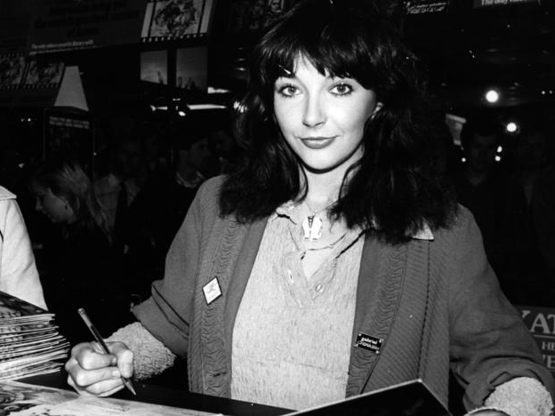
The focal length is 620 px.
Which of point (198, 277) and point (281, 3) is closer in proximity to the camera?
point (198, 277)

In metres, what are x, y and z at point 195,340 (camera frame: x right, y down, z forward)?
(-0.18, 0.29, 1.36)

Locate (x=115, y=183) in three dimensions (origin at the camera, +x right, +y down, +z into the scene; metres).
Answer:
(-1.45, -0.22, 5.54)

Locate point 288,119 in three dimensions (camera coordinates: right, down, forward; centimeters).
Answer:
(2, -19, 133)

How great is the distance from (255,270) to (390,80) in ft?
1.69

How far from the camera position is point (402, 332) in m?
1.23

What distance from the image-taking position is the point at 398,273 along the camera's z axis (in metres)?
1.28

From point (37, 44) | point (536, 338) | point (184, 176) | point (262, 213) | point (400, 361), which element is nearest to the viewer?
point (400, 361)

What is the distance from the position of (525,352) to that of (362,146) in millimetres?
570

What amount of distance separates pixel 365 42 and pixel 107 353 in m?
0.81

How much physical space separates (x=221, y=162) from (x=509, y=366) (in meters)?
4.82

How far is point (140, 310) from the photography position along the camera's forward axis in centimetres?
141

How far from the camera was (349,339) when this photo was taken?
1268 millimetres

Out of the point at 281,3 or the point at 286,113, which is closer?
the point at 286,113

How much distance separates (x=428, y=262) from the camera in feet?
4.15

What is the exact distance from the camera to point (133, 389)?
1055 mm

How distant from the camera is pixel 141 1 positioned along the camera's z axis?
21.3 feet

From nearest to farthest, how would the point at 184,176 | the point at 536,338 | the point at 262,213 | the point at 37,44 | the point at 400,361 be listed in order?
the point at 400,361
the point at 262,213
the point at 536,338
the point at 184,176
the point at 37,44

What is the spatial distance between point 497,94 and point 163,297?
301 inches

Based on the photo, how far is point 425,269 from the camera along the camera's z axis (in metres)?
1.26

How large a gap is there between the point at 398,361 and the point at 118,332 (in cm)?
61

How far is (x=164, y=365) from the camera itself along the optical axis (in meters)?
1.41
